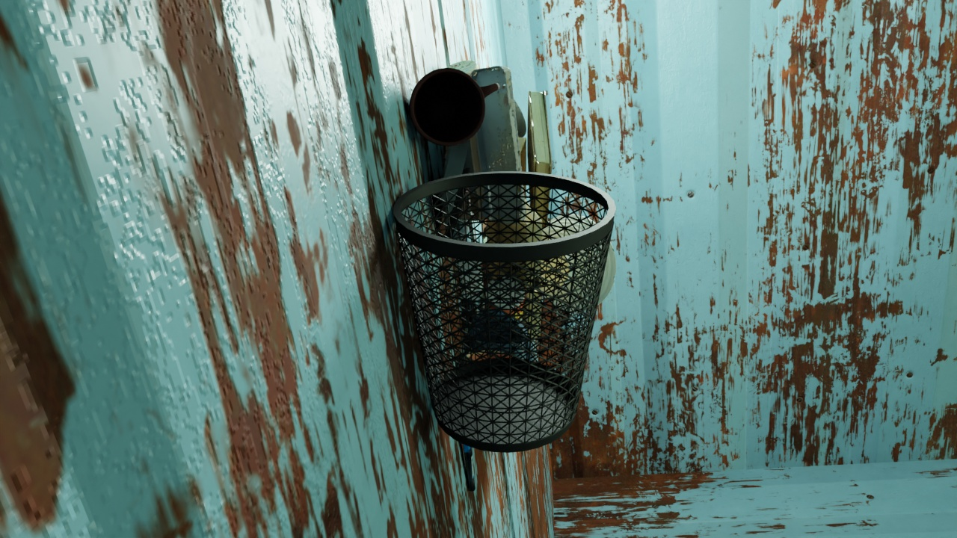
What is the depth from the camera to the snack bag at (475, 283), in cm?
111.0
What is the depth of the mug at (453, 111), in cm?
82.0
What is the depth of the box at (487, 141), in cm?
98.7
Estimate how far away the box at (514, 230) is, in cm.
115.5
